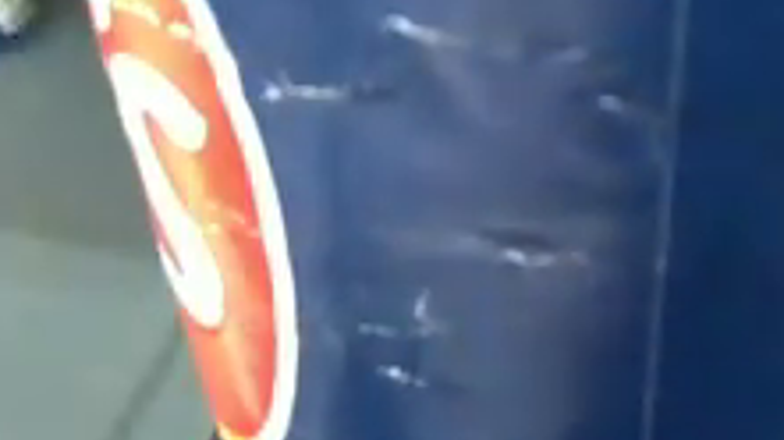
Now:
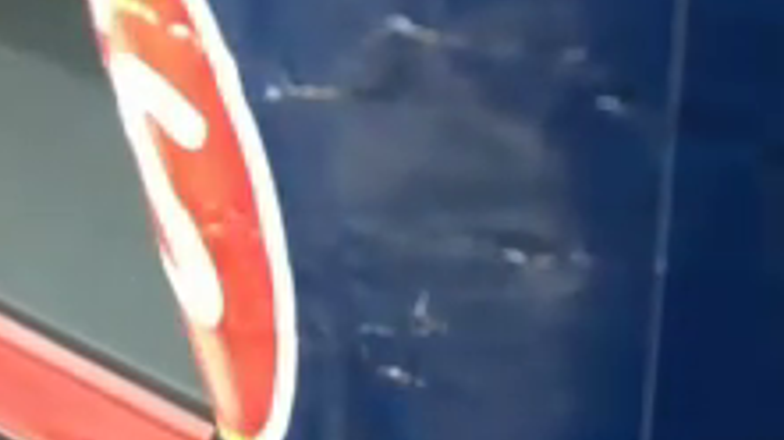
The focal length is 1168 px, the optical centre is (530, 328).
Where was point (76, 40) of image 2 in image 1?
out of view
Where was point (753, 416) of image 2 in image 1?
on the gripper
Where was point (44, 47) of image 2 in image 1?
out of view
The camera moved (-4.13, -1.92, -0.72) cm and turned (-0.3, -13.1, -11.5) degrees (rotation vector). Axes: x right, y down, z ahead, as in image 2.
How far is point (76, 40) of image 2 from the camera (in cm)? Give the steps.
Match in image 1: out of view, so can't triangulate
Depth by eye ≈ 53.5 cm
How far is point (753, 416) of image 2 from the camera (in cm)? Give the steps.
Match in image 1: it moves with the camera, so can't triangulate
Depth by eye ≈ 5.4 cm
